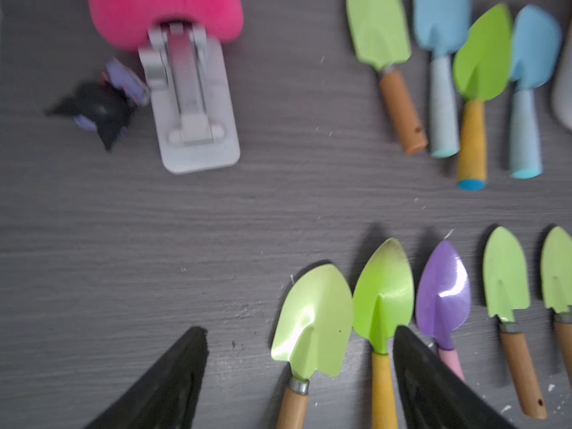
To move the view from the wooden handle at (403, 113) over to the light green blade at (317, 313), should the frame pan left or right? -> left
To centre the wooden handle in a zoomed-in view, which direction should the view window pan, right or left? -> right
